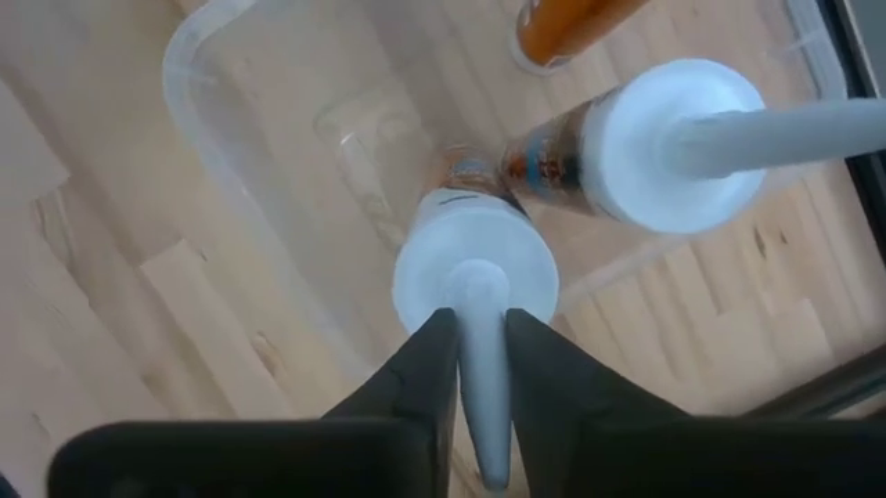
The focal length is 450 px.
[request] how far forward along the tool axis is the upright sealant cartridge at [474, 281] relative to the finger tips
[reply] It's 0.7 centimeters.
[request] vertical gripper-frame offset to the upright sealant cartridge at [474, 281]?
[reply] Just 0.9 centimeters up.
